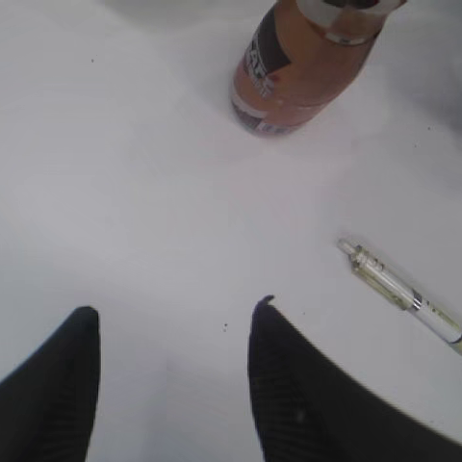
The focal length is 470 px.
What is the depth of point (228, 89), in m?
0.315
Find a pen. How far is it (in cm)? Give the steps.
Position in the image: (366, 265)
Edges: (401, 308), (416, 290)
Size in the image = √((416 - 401)² + (308 - 290)²) = 23 px
Physical size ≈ 1.4 cm
Depth = focal length · physical size / size in the image = 470 · 1.4 / 23 = 28.6 cm
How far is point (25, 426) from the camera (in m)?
0.069
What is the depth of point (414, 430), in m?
0.069
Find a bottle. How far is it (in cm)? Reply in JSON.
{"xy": [311, 45], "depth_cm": 21.7}
